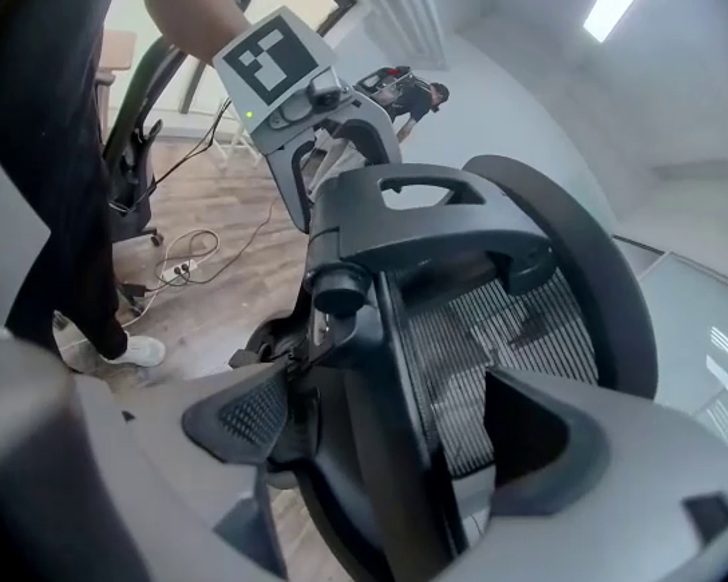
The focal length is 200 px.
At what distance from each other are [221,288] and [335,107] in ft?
3.709

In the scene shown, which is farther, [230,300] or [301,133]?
[230,300]

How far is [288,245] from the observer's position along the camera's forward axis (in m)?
1.401

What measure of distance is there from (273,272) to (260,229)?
0.364 m

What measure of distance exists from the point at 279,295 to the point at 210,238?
0.547 m

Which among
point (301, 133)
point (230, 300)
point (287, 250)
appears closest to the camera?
point (301, 133)

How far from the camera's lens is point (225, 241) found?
1.105m

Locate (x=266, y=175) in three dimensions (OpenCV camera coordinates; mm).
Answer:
(-923, -1058, 1625)

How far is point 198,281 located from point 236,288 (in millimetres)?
204

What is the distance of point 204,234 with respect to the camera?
1.022 metres

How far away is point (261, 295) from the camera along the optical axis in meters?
1.106

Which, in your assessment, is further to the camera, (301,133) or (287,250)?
(287,250)

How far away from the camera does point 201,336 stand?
812 mm

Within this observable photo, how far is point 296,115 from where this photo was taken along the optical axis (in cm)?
13.2

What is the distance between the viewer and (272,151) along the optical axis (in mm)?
148

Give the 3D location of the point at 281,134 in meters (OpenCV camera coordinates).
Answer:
(-0.074, -0.134, 0.141)

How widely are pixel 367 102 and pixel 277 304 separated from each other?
3.781 ft

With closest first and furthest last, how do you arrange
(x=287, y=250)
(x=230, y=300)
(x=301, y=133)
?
(x=301, y=133) → (x=230, y=300) → (x=287, y=250)

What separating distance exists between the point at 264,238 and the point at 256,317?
579 millimetres

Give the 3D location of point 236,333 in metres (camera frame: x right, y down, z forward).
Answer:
(-0.638, 0.221, 0.922)

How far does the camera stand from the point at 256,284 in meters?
1.115

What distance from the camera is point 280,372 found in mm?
83
